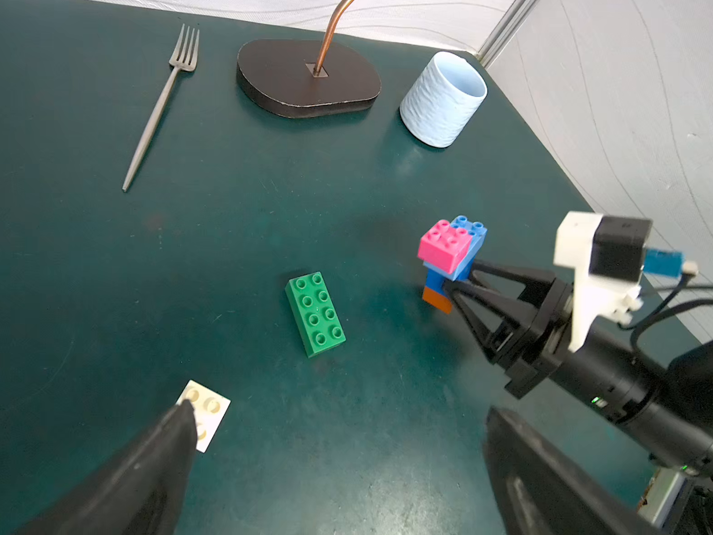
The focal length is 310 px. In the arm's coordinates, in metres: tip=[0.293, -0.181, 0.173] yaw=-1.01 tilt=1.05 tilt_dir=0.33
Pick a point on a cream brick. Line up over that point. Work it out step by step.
Cream brick: pixel (208, 411)
Going straight down, the gripper lands at: (260, 441)
Offset right in the image ≈ -0.039 m
Offset up in the image ≈ 0.015 m
Image right, in the arm's axes = (cos(yaw), sin(yaw)) = (cos(-1.01), sin(-1.01)) = (0.532, -0.847)
Image up, in the arm's axes = (-sin(yaw), cos(yaw)) = (0.847, 0.532)
Move = offset right · image right + offset up · image up = -0.039 · (0.532, -0.847) + 0.015 · (0.847, 0.532) = (-0.008, 0.041) m
New position = tip + move = (0.293, -0.181) + (-0.008, 0.041) = (0.285, -0.140) m
Length of the move = √((-0.008)² + 0.041²) = 0.042 m
Lined up to begin with (within 0.02 m)? 0.042 ≥ 0.02, so no
